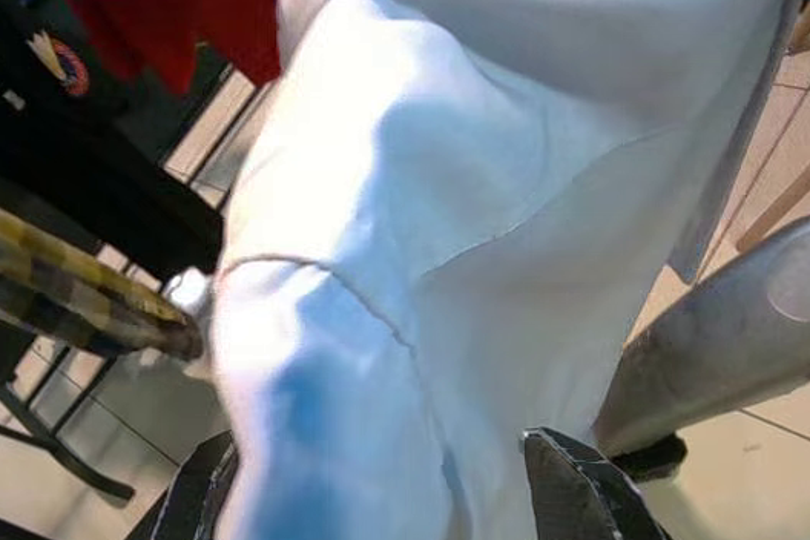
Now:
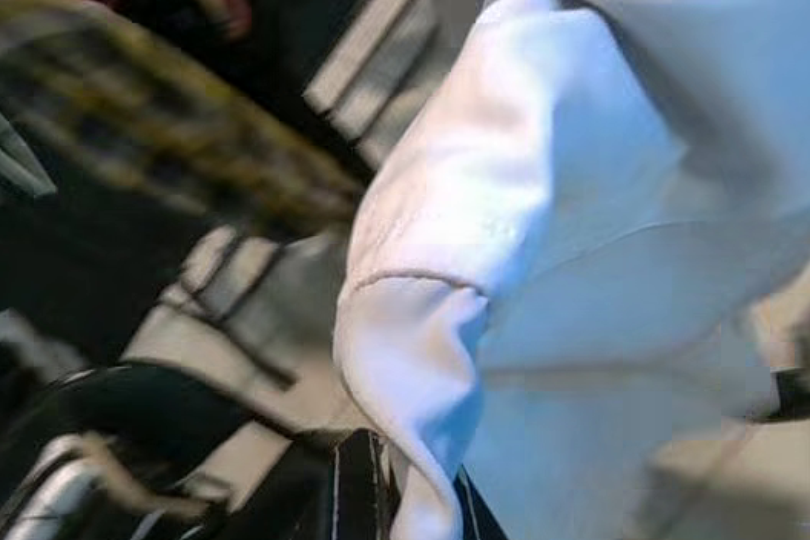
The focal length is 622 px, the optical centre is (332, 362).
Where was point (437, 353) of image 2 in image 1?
moved
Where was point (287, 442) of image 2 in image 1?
out of view
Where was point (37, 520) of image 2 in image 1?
out of view
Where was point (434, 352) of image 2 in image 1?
moved
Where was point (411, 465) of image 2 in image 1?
moved
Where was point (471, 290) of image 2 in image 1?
moved
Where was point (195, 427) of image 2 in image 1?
out of view
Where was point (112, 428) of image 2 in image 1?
out of view
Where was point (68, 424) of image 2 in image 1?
out of view
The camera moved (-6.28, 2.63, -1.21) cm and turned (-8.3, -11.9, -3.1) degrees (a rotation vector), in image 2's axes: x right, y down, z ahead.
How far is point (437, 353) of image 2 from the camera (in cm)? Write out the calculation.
Match in image 1: it moved, so can't triangulate
Depth by eye ≈ 7.6 cm
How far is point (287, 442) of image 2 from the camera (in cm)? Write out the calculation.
Match in image 1: out of view, so can't triangulate
Depth by eye ≈ 70.1 cm
